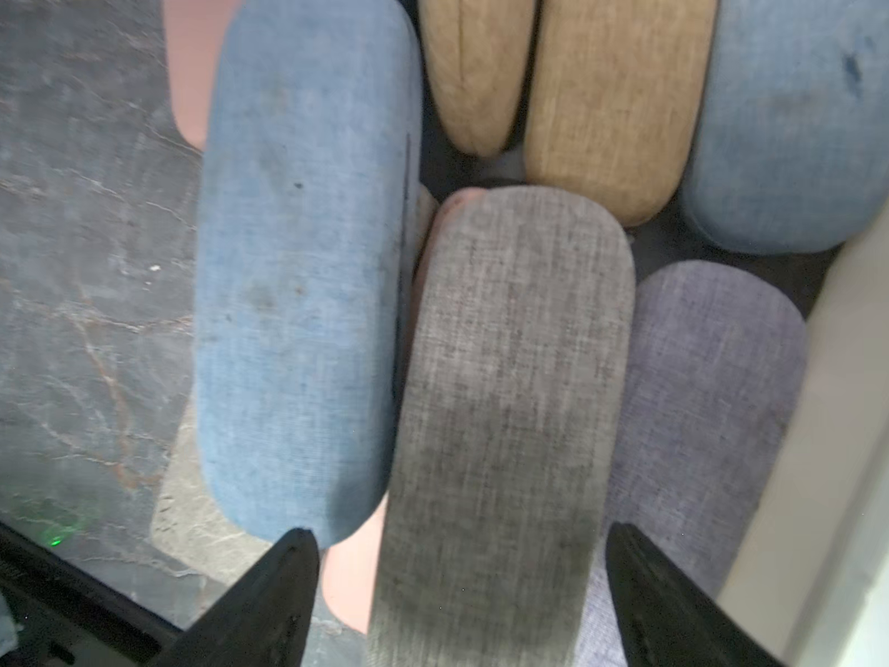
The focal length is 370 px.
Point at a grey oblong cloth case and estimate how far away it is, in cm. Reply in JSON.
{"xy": [512, 401], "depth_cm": 9.6}
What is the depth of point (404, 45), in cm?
10.2
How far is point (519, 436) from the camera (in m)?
0.10
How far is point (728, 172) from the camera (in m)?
0.13
